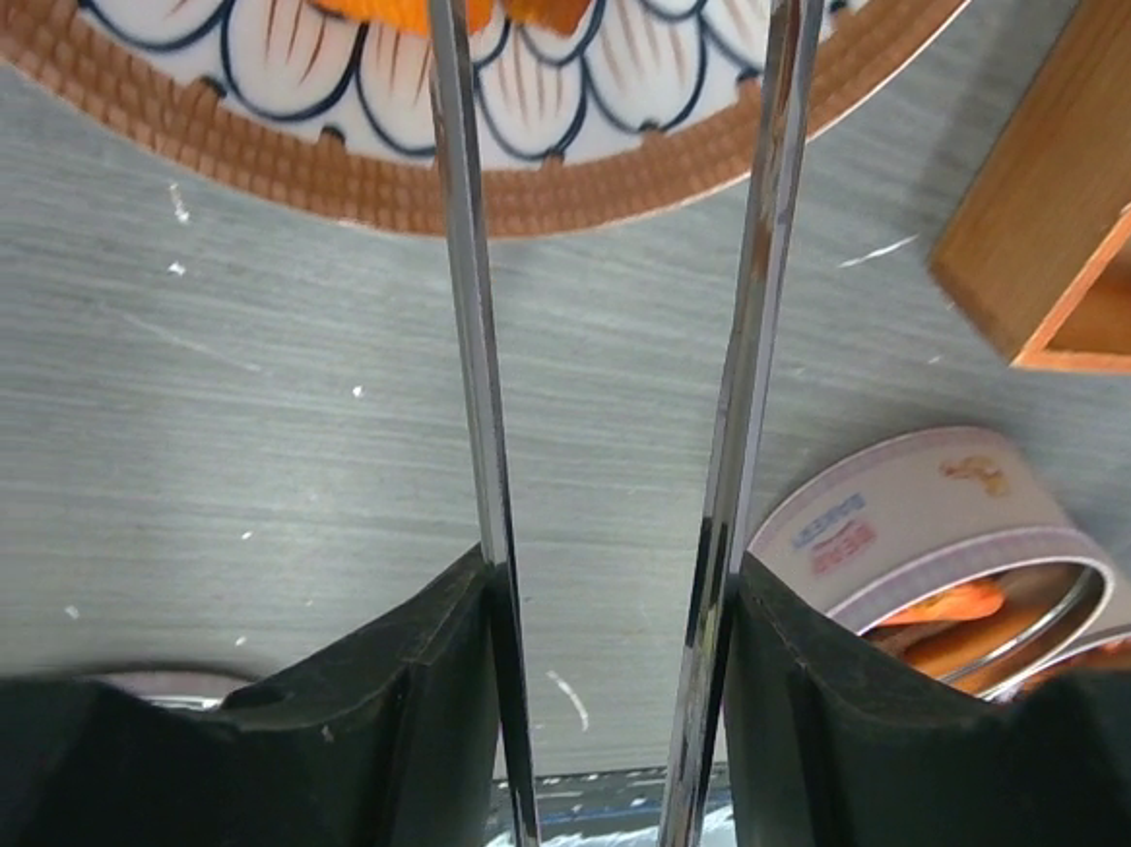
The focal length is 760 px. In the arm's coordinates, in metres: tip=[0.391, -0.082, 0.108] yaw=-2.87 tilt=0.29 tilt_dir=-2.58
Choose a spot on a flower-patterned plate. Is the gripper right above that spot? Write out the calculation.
Flower-patterned plate: pixel (524, 117)
Going straight down, the gripper lands at: (524, 298)
Offset right in the image: about 0.000 m
Offset up in the image: about 0.059 m
Image right, in the arm's axes = (cos(yaw), sin(yaw)) = (cos(-2.87), sin(-2.87)) = (-0.963, -0.268)
Image up, in the arm's axes = (-sin(yaw), cos(yaw)) = (0.268, -0.963)
Move = offset right * image right + offset up * image up = 0.000 * (-0.963, -0.268) + 0.059 * (0.268, -0.963) = (0.016, -0.057) m
Goal = tip + move = (0.391, -0.082) + (0.016, -0.057) = (0.407, -0.139) m
Length of the move = sqrt(0.016^2 + (-0.057)^2) = 0.059 m
Lined up (within 0.02 m)? 0.059 >= 0.02, so no
